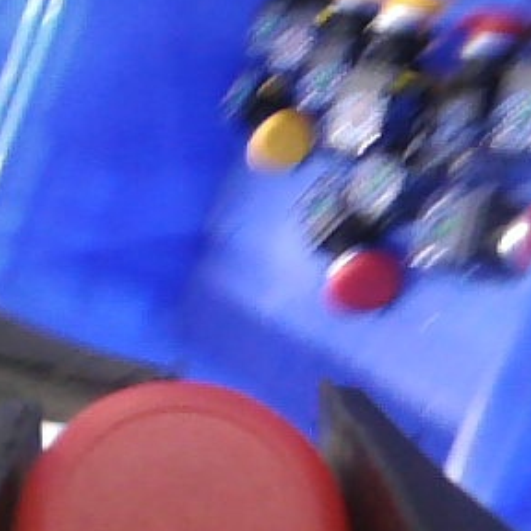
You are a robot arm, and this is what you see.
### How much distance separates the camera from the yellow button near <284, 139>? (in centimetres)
55.0cm

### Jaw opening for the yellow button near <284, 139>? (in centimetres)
4.3cm

